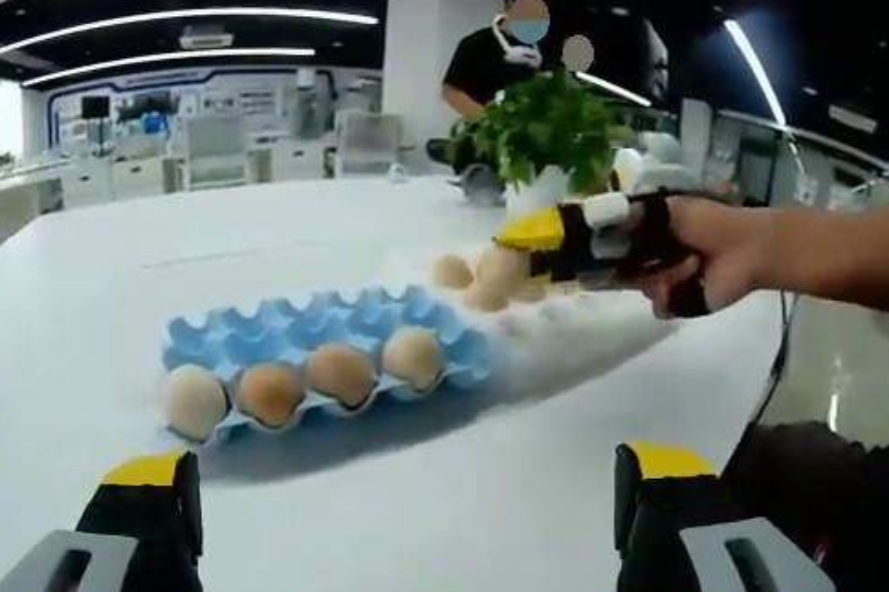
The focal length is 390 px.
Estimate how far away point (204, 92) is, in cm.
534.4
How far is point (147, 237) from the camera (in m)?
0.60
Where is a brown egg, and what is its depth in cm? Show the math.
Location: (415, 358)
Endpoints: (389, 339), (442, 371)
Apparent span = sqrt((442 - 389)^2 + (371 - 339)^2) = 62 px
Real span: about 4.0 cm
Distance = focal length * real span / apparent span = 390 * 4.0 / 62 = 25.2 cm
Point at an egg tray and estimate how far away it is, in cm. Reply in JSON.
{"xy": [231, 339], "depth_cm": 26.8}
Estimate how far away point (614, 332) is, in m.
0.37
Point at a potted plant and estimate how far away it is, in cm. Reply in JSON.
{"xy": [548, 132], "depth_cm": 68.8}
